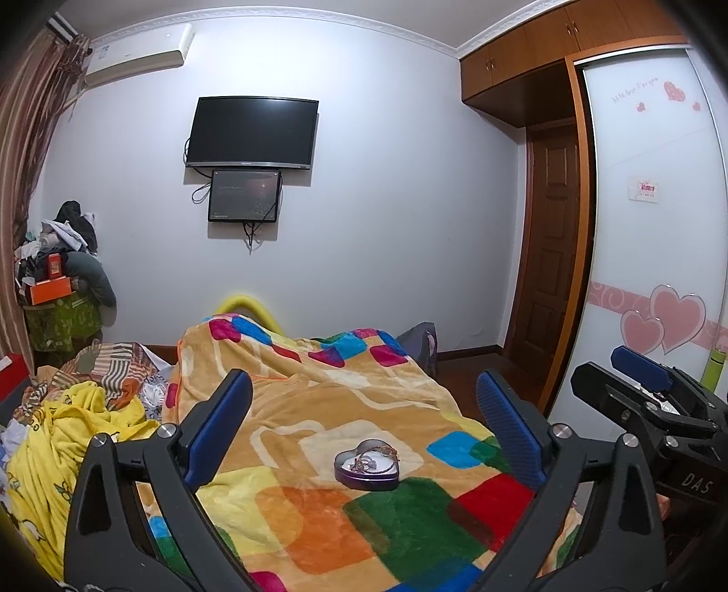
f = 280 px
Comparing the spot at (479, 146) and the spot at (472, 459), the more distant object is the spot at (479, 146).
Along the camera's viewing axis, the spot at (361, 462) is 38 centimetres out.
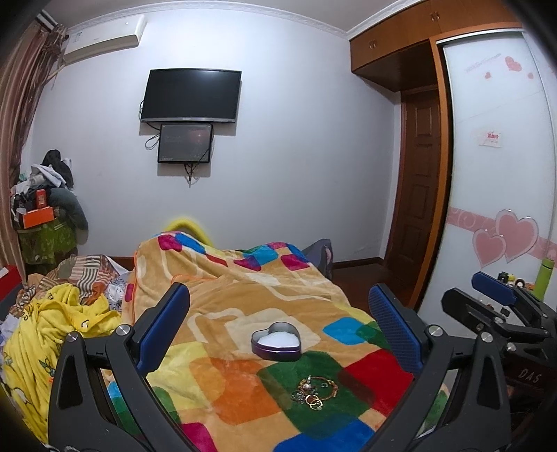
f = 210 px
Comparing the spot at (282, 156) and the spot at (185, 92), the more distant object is the spot at (282, 156).
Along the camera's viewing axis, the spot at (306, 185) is 182 centimetres out.
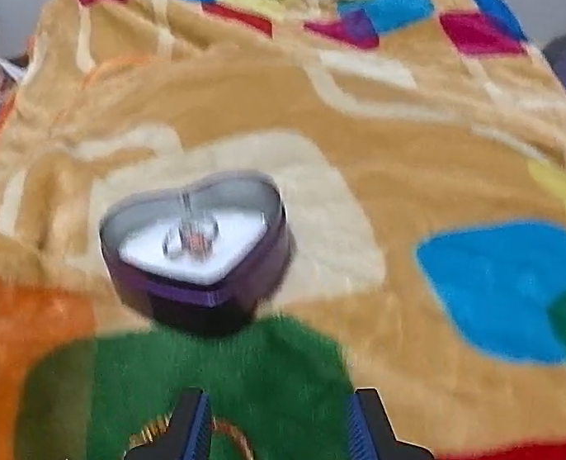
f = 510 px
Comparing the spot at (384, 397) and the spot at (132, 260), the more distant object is the spot at (132, 260).
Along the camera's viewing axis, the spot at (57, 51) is 66 centimetres out.
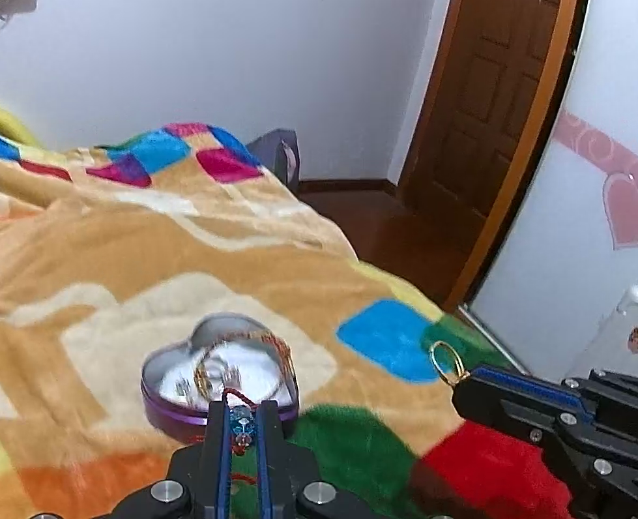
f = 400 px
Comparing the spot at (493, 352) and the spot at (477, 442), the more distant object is the spot at (493, 352).
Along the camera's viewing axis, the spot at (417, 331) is 37 centimetres out.
